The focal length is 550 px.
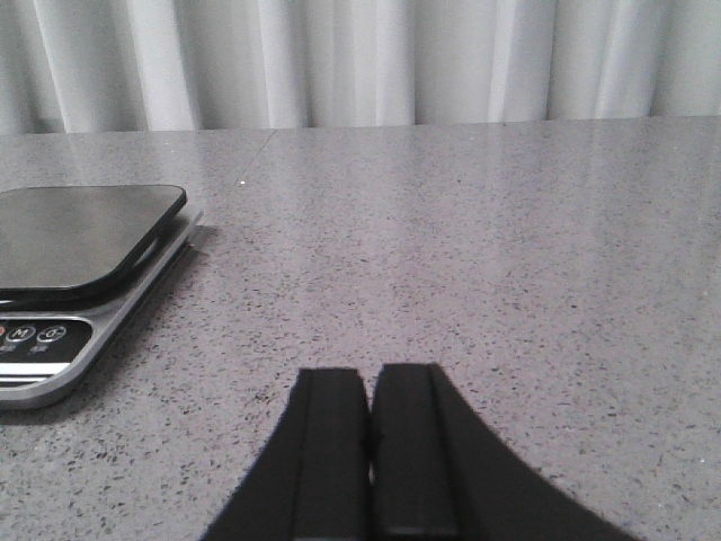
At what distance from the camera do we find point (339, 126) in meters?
0.704

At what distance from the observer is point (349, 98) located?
698 mm

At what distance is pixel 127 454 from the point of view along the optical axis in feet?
0.712

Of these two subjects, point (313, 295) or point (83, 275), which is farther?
point (313, 295)

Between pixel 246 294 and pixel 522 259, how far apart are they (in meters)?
0.171

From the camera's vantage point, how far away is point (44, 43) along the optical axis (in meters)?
0.653

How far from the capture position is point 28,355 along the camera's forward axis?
0.790 feet

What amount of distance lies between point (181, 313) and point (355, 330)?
0.322 ft

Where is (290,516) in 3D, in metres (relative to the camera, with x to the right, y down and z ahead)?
(-0.008, 0.032, 0.068)

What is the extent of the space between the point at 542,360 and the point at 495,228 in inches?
5.92

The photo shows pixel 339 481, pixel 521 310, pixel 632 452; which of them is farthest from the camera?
pixel 521 310

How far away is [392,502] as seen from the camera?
0.244 feet

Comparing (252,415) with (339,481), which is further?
(252,415)

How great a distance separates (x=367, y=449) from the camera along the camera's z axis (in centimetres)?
8.7

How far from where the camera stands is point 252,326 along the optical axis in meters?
0.292

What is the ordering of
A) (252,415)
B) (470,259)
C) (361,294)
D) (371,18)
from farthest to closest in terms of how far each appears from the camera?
(371,18) > (470,259) > (361,294) > (252,415)

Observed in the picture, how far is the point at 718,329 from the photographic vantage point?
27.5 centimetres

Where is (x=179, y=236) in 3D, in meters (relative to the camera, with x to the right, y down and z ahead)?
(-0.111, -0.013, 0.349)

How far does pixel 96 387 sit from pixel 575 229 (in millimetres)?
309

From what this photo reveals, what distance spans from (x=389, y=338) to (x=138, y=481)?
12.8 centimetres

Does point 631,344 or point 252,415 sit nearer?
point 252,415

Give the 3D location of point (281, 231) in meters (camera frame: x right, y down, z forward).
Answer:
(-0.055, -0.019, 0.402)

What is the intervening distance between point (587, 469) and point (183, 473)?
0.485ft
